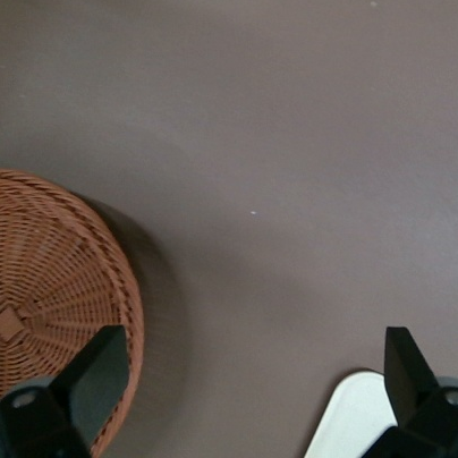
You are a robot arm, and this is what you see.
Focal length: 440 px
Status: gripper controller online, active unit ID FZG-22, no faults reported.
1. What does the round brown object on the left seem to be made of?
Woven wicker or rattan
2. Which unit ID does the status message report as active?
The active unit ID is FZG-22.
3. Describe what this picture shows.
A gripper's two dark fingers are seen over a plain grey-brown surface, with part of a round woven basket on the left and a white object with a rounded corner at the bottom right.
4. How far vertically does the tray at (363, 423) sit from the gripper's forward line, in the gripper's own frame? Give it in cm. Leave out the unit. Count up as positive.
-19.8
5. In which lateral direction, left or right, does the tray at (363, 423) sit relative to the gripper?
right
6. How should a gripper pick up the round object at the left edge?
Grip it gently by its rim and keep it level so the weave isn't crushed.
